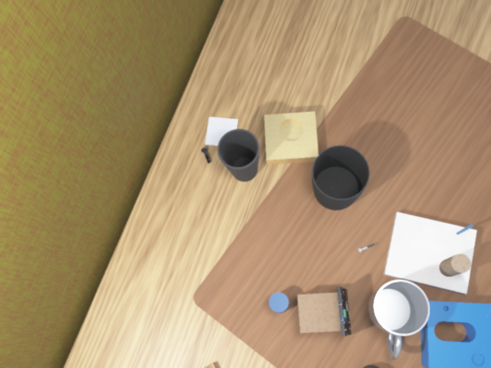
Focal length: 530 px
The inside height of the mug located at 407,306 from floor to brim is 9.9 cm.
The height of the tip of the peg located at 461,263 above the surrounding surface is 6.8 cm.
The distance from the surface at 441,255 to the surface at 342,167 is 21.4 cm.
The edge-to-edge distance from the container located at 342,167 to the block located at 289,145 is 1.7 cm.
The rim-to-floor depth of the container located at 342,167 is 9.4 cm.
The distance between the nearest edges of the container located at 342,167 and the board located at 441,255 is 6.7 cm.
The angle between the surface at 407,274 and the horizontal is 0 deg.
